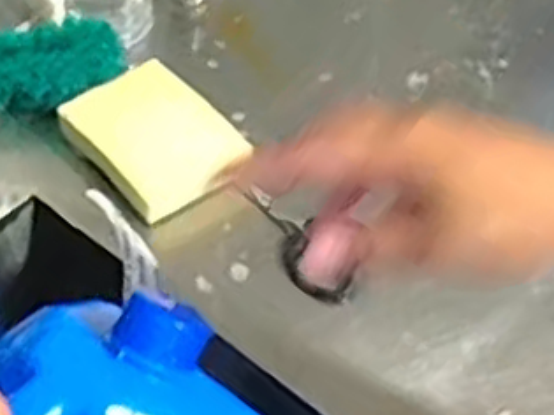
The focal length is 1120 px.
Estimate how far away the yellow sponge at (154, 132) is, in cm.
69.1
